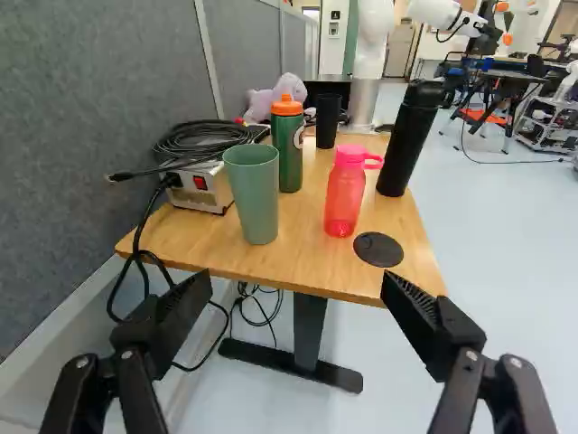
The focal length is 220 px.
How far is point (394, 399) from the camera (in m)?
0.774
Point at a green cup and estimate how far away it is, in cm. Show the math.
Location: (259, 221)
Edges: (251, 144), (251, 243)
Size in the image = 243 − 144 = 99 px
Real size ≈ 17.9 cm
Distance from the camera = focal length × real size ÷ size in the image = 220 × 17.9 ÷ 99 = 39.8 cm
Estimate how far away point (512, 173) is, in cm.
218.6
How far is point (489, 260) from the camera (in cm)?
129.3
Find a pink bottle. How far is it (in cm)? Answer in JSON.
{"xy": [346, 185], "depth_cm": 36.2}
